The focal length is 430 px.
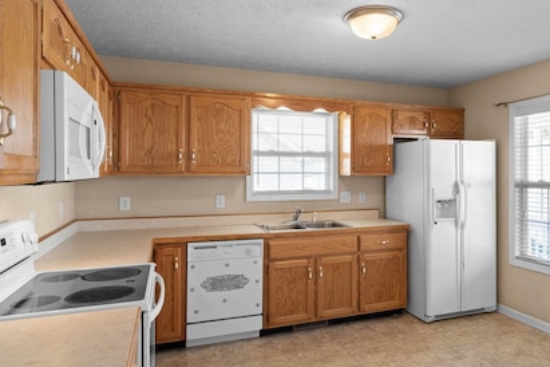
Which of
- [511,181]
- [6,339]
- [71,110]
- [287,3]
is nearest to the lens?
[6,339]

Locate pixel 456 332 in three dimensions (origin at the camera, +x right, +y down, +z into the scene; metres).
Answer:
(1.59, 1.30, 3.59)

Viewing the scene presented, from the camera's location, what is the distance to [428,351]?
325cm

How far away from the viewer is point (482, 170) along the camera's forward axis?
13.1ft

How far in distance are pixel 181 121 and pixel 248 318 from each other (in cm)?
177

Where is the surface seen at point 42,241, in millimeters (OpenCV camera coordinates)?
(-1378, 346, 2818)

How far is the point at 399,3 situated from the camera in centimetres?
246

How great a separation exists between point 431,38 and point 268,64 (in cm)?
157

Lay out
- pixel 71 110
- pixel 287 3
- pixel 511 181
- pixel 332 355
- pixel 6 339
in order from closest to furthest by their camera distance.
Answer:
pixel 6 339 < pixel 71 110 < pixel 287 3 < pixel 332 355 < pixel 511 181

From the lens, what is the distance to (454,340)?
3.42m

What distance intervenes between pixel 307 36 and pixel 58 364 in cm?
261

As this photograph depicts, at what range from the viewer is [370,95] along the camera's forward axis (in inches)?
182

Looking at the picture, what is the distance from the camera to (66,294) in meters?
2.00

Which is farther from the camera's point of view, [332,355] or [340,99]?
[340,99]

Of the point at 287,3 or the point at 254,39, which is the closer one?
the point at 287,3

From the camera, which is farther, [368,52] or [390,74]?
[390,74]

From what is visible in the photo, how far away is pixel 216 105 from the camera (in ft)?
12.8

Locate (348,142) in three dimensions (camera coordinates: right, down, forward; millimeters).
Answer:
(755, -415, 4266)

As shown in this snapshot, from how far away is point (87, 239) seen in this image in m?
3.48

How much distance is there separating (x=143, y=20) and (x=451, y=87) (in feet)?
11.3

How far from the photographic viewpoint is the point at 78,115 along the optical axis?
1890 mm

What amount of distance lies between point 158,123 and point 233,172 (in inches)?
29.4

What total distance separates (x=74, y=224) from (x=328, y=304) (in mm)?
2237
